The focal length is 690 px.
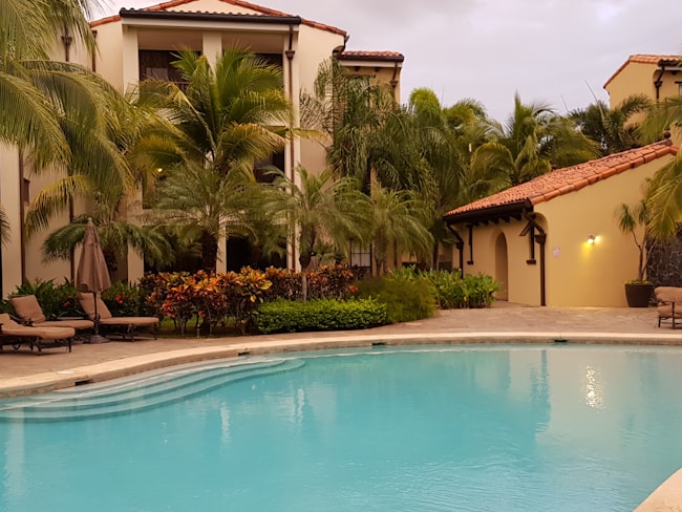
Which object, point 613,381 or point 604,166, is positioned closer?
point 613,381

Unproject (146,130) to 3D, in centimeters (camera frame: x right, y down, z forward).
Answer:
(-475, -306, 1679)

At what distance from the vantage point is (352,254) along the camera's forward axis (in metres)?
26.4

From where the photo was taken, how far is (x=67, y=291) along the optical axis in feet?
52.8

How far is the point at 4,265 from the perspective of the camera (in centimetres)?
1827

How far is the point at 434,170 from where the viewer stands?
83.9 ft

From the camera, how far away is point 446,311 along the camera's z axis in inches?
805

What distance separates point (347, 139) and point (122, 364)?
13852 mm

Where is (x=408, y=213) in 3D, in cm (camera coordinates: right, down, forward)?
(216, -136, 2211)

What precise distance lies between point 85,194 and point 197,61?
508 cm

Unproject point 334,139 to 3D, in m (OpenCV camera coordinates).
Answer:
(-0.24, -3.97, 23.48)

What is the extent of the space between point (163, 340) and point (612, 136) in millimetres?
24277

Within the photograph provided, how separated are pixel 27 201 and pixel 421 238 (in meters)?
11.7

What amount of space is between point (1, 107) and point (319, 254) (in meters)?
8.93

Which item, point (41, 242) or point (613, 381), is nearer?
point (613, 381)

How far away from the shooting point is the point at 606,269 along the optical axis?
21316 millimetres

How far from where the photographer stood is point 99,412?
8.92 metres

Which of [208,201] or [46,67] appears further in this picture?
[208,201]

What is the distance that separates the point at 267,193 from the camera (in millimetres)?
16148

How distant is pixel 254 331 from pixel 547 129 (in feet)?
60.6

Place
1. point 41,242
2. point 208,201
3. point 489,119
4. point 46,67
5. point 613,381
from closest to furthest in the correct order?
point 613,381 < point 46,67 < point 208,201 < point 41,242 < point 489,119

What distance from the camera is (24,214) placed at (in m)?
19.2

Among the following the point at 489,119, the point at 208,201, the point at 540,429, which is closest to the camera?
the point at 540,429
